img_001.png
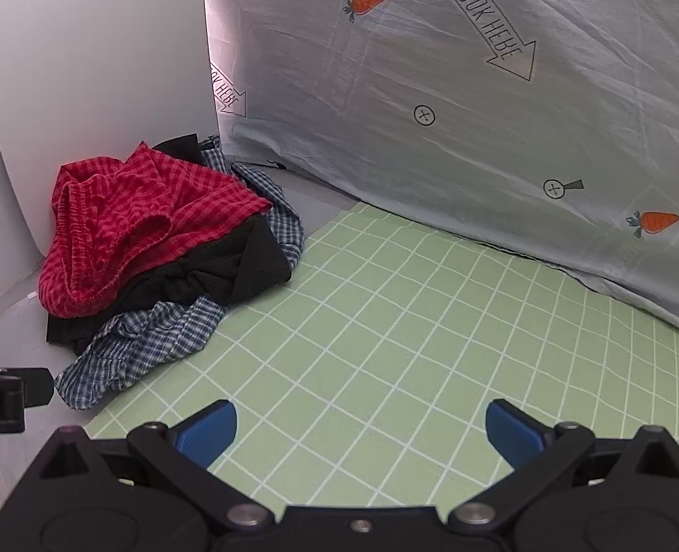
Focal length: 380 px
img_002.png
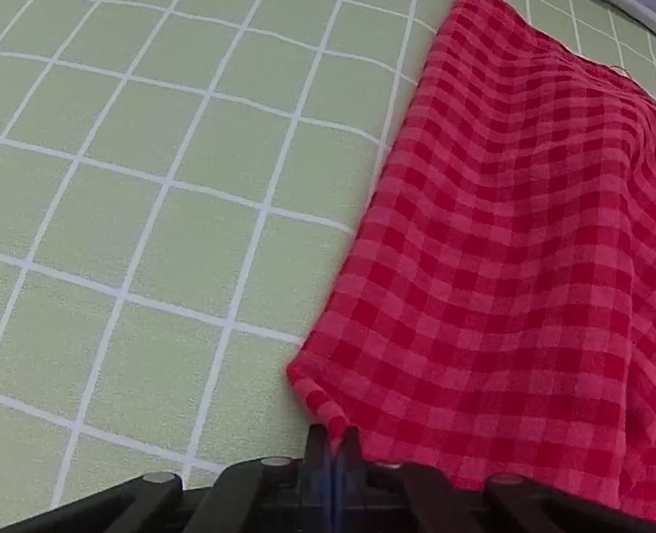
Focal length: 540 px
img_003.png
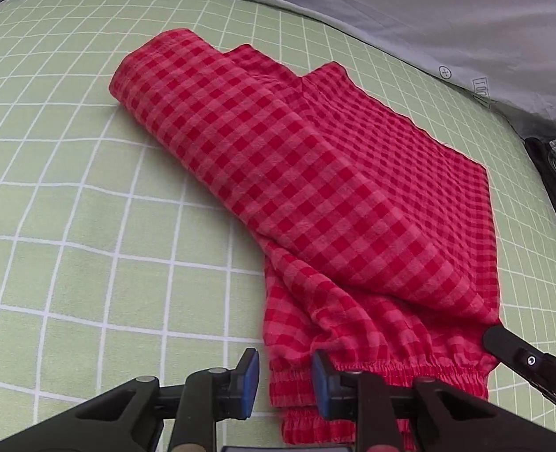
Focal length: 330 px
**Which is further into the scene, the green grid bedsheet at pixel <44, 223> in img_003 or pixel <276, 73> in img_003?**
pixel <276, 73> in img_003

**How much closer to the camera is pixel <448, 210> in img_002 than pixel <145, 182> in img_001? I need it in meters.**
0.220 m

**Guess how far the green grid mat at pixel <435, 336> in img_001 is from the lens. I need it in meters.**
~0.392 m

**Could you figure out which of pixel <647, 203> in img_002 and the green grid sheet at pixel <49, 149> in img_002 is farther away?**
pixel <647, 203> in img_002

